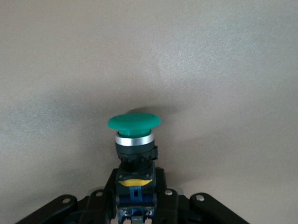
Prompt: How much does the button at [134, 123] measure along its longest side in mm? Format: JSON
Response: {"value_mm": 36}

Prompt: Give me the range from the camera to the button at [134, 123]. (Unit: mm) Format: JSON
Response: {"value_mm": 125}

